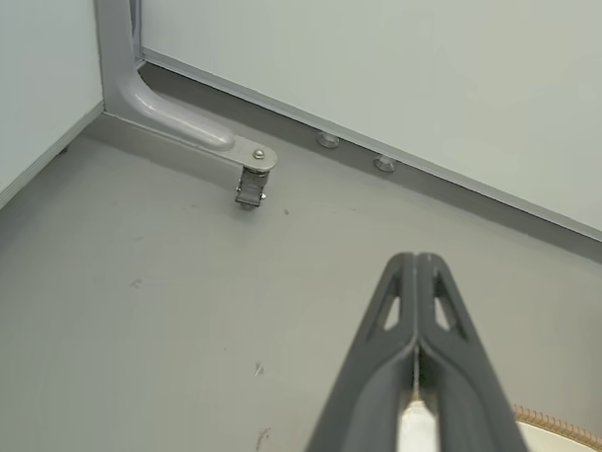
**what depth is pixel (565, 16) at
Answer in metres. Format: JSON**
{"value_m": 0.518}

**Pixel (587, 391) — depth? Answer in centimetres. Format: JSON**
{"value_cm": 59.1}

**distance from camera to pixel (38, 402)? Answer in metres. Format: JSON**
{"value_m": 0.479}

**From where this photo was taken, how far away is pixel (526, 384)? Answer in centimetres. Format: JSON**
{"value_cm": 58.0}

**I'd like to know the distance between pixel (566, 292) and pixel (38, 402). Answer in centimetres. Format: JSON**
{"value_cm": 69.6}

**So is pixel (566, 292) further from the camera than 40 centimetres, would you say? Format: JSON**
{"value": true}

